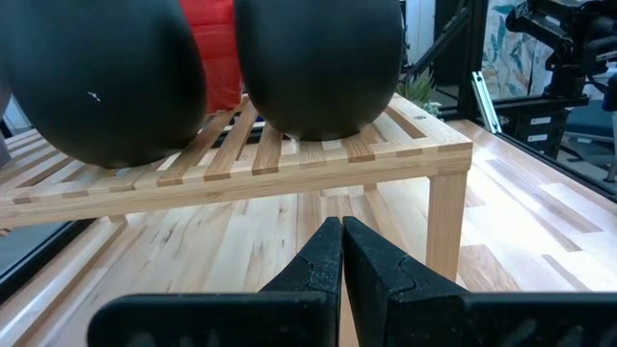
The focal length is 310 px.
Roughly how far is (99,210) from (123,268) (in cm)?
28.3

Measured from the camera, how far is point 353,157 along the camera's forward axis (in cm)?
19.0

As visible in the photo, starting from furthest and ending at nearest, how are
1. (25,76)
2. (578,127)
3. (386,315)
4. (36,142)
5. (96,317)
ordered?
(578,127) → (36,142) → (25,76) → (386,315) → (96,317)

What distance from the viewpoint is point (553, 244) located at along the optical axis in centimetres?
35.8

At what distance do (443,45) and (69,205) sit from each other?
0.777m

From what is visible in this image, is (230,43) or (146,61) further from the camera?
(230,43)

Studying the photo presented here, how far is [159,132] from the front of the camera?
20.6cm

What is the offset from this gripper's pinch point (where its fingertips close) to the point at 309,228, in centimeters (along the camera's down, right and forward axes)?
(5.7, -1.2, 34.6)

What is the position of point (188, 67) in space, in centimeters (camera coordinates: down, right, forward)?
(-7.3, -8.2, 20.8)

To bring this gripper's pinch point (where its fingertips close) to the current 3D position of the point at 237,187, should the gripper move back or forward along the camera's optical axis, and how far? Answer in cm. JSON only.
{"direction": "forward", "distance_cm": 8.6}

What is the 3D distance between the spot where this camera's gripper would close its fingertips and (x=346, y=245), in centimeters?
2.1

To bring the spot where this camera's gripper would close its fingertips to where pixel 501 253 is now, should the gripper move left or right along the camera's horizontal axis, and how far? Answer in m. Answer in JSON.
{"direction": "right", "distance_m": 0.210}

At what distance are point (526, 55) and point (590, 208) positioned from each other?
9.455ft

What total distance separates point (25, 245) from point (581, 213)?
77.2 centimetres

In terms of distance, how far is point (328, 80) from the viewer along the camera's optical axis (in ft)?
0.591

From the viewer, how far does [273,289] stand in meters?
0.060

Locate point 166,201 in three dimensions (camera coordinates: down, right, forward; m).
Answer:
(0.016, -0.092, 0.198)

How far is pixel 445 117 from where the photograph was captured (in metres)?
0.777

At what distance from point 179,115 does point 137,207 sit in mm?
67

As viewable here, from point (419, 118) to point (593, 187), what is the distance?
15.52 inches

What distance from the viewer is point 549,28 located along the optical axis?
2.336 feet

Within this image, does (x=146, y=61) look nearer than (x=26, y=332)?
Yes

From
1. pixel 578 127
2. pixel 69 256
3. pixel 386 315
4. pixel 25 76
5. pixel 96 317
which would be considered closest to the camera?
pixel 96 317

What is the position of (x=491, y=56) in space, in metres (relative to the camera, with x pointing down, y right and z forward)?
(-1.173, 1.756, 3.018)

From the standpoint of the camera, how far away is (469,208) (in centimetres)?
44.1

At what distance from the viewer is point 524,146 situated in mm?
609

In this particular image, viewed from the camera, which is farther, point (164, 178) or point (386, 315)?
point (164, 178)
